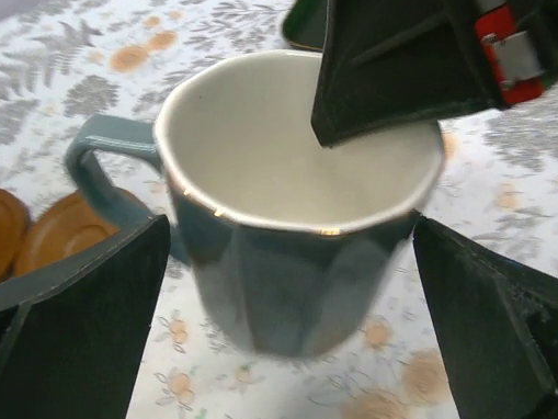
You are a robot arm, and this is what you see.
> What is the projected distance from the fingertips to the brown coaster seen at (x=6, y=213) along the approach direction? A rough figure will do. Tell me briefly.
About 12 centimetres, forward only.
> Give the straight-line distance between the grey-blue cup seen at (x=291, y=229) and the tool tip. A rough figure will do. Tell me briefly.
Close to 5 centimetres.
> Would you say the brown coaster seen at (x=6, y=213) is left or right of the gripper? Tell me briefly.
Should be left.
